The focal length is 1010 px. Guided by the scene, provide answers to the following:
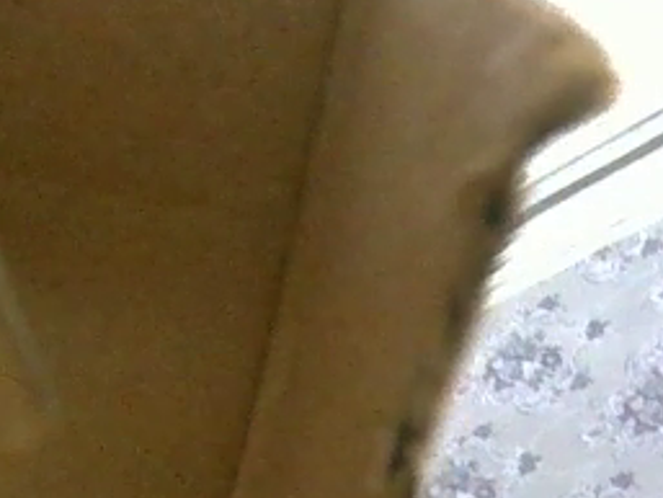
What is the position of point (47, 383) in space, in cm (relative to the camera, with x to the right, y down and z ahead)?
(-2.8, 1.3, 9.8)

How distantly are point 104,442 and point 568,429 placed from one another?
0.527 metres

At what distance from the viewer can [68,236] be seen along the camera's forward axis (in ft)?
0.314

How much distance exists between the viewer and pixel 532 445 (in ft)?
1.973

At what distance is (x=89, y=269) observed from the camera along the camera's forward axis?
0.096m

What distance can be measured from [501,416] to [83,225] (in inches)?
21.54

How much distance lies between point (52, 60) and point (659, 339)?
54.3cm

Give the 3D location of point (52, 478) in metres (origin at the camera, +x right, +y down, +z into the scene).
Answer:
(-0.029, 0.024, 0.100)

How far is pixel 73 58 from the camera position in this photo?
0.298 ft

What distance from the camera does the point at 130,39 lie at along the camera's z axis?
91 mm

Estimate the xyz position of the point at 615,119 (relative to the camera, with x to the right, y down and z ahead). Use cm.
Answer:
(15.9, -7.1, 61.1)

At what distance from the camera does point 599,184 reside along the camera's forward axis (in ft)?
2.020

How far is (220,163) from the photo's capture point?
0.310 ft

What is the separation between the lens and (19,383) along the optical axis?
98 mm

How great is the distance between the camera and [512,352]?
0.631 meters
